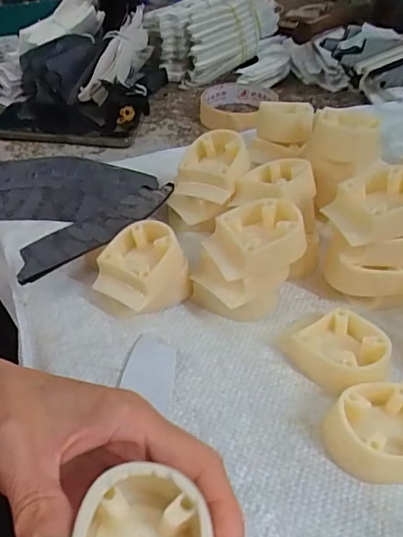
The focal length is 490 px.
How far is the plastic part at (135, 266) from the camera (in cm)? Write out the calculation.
Endpoints: (92, 284), (191, 284)
Physical size ≈ 6.9 cm
Size in the image = 191 - 92 = 99 px
Depth = focal length × physical size / size in the image = 490 × 6.9 / 99 = 34.2 cm
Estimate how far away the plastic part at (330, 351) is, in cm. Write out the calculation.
Endpoints: (302, 373), (383, 331)
Physical size ≈ 5.6 cm
Size in the image = √((383 - 302)² + (373 - 331)²) = 91 px
Depth = focal length × physical size / size in the image = 490 × 5.6 / 91 = 30.2 cm
